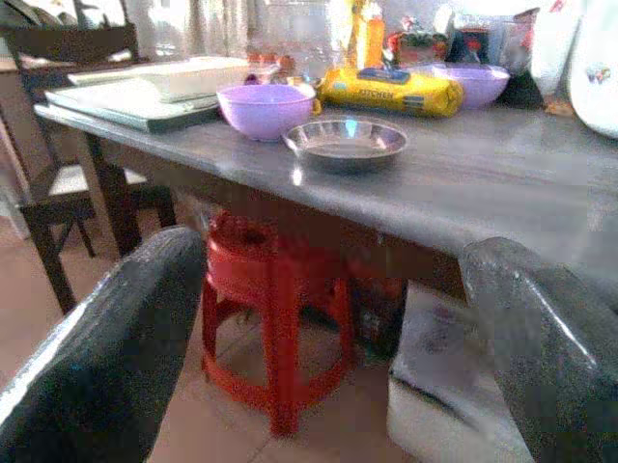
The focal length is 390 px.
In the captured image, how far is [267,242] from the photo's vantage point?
76.6 cm

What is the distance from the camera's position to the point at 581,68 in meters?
0.564

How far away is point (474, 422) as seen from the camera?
683 mm

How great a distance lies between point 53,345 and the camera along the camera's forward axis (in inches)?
2.23

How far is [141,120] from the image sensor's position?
0.585 meters

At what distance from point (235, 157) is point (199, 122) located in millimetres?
178

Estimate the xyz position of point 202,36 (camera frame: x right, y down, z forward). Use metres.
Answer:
(-0.336, -0.603, 1.246)

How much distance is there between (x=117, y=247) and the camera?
2.832 feet

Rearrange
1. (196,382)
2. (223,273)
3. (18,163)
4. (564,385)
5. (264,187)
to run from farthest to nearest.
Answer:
(18,163)
(196,382)
(223,273)
(264,187)
(564,385)

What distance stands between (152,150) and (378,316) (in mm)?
719

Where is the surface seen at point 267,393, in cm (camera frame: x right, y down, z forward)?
(-8.7, 36.5, 85.4)

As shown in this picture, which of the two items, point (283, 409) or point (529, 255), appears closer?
point (529, 255)

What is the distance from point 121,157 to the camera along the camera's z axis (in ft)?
2.116

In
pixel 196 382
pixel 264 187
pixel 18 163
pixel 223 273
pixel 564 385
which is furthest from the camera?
pixel 18 163

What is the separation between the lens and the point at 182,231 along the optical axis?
0.093 m

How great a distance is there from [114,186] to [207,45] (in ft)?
2.172

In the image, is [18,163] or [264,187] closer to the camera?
[264,187]

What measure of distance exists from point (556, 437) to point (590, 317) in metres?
0.021

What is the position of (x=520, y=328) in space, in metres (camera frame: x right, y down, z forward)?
(0.040, 0.019, 0.074)

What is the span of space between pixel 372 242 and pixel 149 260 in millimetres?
349

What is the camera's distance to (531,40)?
0.736 meters

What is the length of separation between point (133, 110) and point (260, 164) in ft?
0.903
